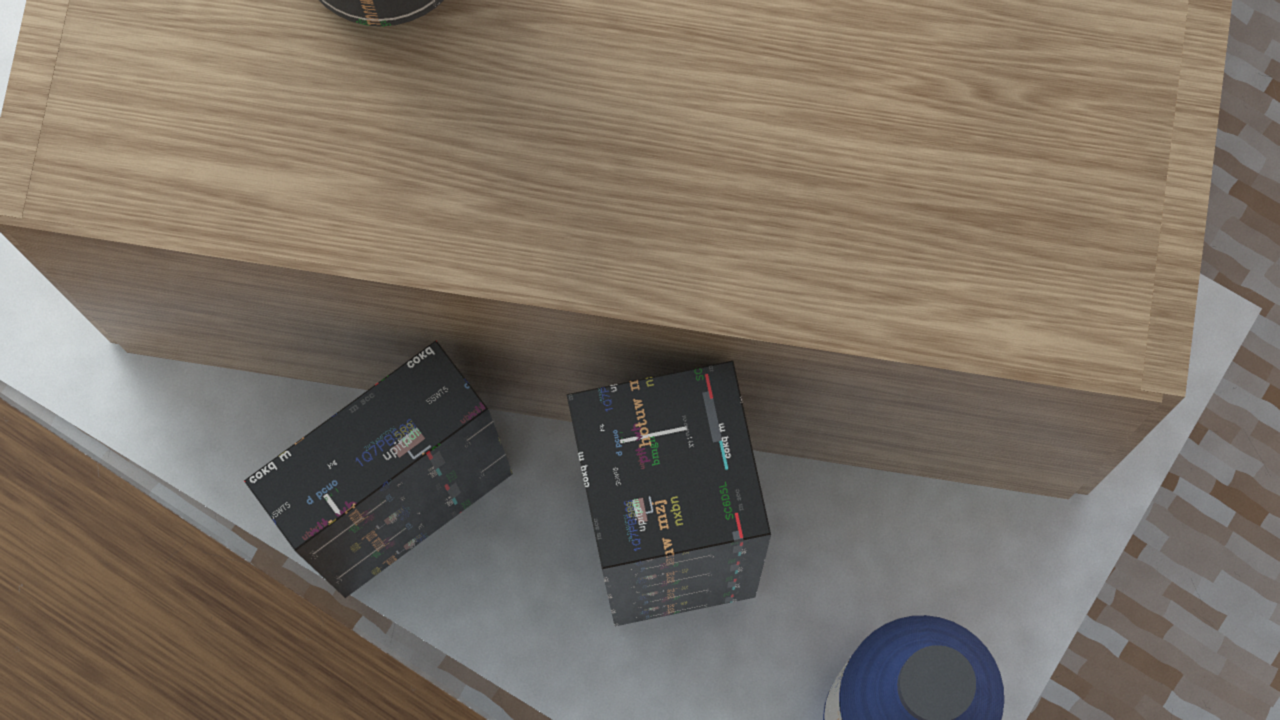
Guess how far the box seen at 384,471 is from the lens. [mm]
1062 millimetres
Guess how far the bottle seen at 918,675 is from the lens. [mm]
1003 millimetres
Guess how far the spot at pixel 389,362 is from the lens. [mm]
1161 millimetres
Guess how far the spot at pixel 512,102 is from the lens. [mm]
1017 millimetres
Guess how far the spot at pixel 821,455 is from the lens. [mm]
1214 millimetres
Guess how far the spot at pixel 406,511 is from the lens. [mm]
1137 millimetres
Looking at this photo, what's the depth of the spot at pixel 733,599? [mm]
1203 millimetres
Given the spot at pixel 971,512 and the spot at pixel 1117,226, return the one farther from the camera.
the spot at pixel 971,512
